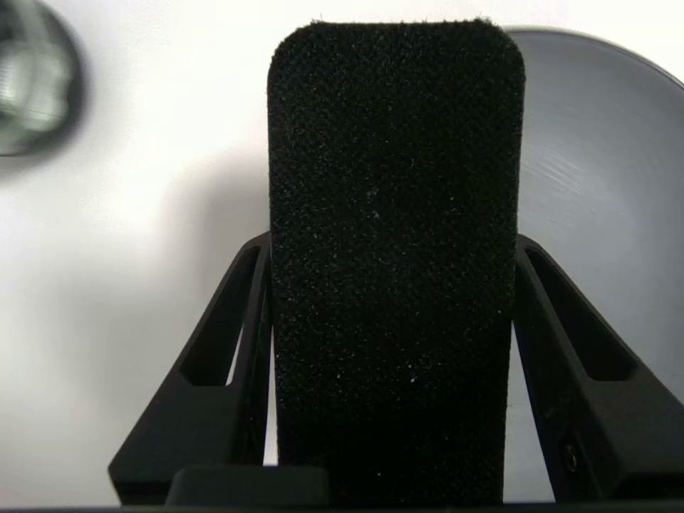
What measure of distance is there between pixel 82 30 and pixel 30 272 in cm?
13.6

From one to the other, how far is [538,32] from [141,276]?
0.232m

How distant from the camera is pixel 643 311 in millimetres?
224

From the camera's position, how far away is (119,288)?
257 millimetres

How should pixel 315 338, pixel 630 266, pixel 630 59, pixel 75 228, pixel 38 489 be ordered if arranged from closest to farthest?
pixel 315 338, pixel 630 59, pixel 630 266, pixel 75 228, pixel 38 489

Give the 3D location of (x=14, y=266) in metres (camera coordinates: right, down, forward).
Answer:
(-0.186, 0.005, 0.261)

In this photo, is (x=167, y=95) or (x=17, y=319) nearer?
(x=167, y=95)

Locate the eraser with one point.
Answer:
(395, 235)

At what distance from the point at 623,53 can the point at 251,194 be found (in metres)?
0.185

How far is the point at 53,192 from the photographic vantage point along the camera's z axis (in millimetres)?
253

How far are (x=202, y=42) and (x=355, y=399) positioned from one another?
211mm

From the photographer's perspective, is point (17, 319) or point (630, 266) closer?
point (630, 266)

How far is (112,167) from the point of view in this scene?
0.814 ft

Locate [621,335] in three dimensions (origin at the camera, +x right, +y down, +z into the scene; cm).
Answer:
(14.1, 4.0, 22.8)

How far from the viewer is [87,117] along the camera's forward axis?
0.246 meters

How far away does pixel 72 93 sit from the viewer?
0.244m

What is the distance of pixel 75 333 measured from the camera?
264 millimetres

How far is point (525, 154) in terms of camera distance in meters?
0.220
